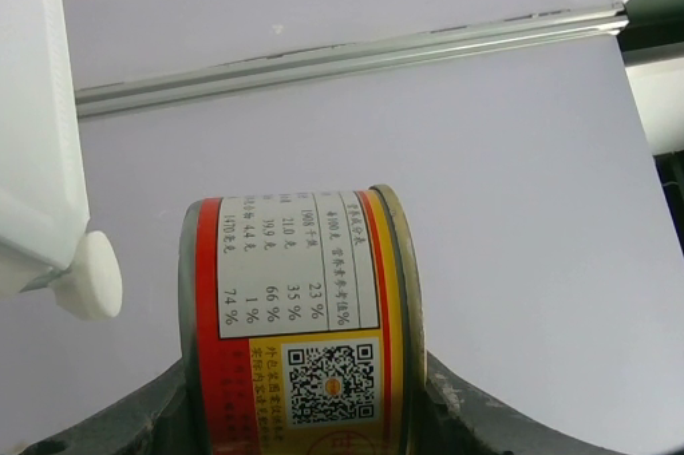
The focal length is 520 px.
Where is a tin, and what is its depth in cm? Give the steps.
Location: (301, 303)
Opposite edges: (190, 387), (425, 368)
Size in the image = √((425 − 190)² + (387 − 368)²) = 236 px
True size ≈ 4.3 cm
Depth = focal length × true size / size in the image = 520 × 4.3 / 236 = 9.5 cm
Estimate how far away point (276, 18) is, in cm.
67.1
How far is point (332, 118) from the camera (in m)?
0.704
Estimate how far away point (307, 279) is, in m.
0.094
